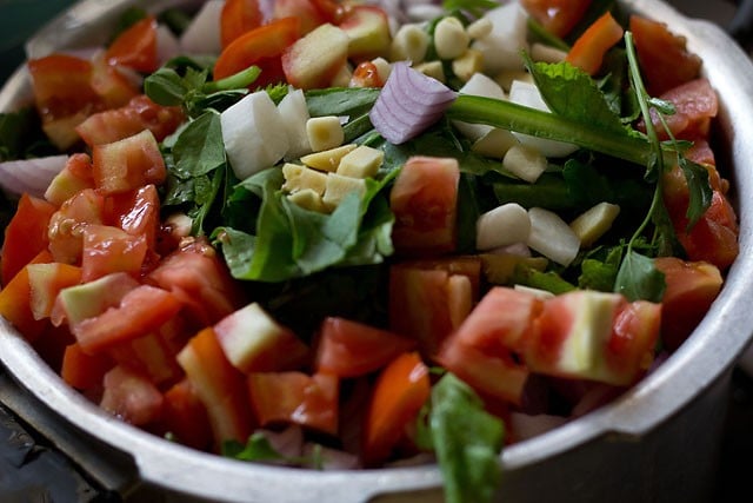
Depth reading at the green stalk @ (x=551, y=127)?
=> 468 millimetres
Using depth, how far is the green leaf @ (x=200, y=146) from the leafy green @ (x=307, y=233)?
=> 69 millimetres
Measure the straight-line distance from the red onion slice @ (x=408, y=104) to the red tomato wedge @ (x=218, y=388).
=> 112 millimetres
